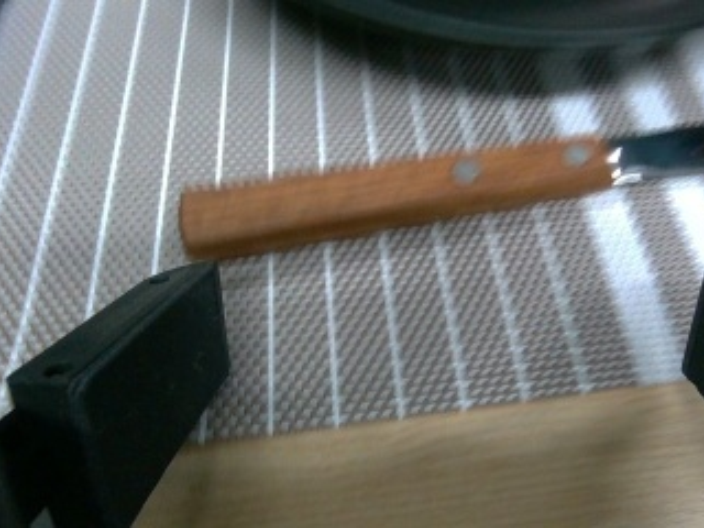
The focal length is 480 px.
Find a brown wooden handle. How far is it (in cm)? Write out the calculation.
Pixel: (282, 214)
Opposite edges: (180, 228), (609, 167)
Span in the image = √((609 − 180)² + (228 − 167)²) = 433 px
Physical span ≈ 9.5 cm
Depth = focal length × physical span / span in the image = 480 × 9.5 / 433 = 10.5 cm
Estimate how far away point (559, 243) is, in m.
0.11
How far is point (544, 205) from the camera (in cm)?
11.7
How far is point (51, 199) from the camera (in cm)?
11.2
